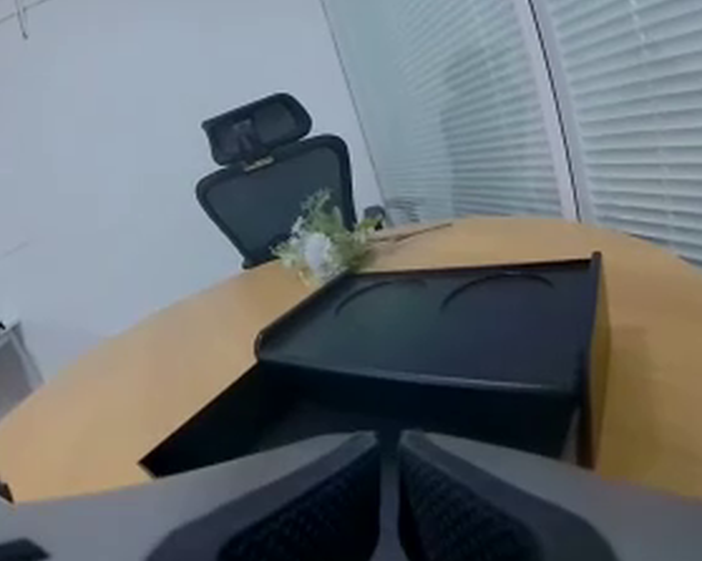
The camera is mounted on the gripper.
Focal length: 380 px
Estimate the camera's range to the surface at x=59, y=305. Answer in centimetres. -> Approximately 165.9 cm.
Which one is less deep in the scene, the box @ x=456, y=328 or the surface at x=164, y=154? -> The box @ x=456, y=328.
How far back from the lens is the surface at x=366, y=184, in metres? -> Approximately 1.697 m.
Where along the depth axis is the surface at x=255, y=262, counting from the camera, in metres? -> Approximately 1.391 m.
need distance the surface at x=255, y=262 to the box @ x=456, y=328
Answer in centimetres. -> Approximately 123.3 cm.
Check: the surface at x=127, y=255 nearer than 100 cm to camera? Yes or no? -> No.
